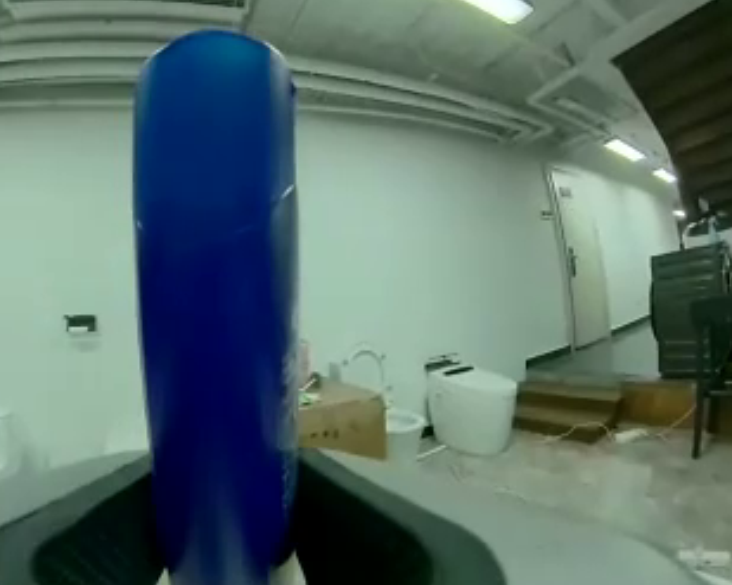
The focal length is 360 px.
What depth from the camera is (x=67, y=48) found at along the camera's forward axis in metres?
1.187

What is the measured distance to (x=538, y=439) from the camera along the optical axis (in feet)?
8.482

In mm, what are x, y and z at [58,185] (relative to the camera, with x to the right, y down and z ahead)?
(-1780, -645, 1527)

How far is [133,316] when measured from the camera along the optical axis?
1748mm

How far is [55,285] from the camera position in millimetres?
1499

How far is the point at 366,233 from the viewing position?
2.672 m

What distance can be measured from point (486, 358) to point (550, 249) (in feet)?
5.406

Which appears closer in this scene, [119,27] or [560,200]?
[119,27]

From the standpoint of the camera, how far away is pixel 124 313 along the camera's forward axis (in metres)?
1.719

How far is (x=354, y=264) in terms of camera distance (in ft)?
8.500

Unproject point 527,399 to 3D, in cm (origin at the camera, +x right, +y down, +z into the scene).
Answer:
(139.7, 89.1, 311.9)

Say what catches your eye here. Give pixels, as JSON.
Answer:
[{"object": "bottle", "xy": [214, 384]}]

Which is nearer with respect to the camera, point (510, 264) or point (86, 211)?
point (86, 211)

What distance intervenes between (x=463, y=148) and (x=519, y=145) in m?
1.060

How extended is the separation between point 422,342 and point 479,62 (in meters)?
2.382

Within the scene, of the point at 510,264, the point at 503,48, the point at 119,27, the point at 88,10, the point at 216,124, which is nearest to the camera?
the point at 216,124

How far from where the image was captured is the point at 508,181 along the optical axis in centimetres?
378.8

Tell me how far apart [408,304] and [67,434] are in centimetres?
248.6
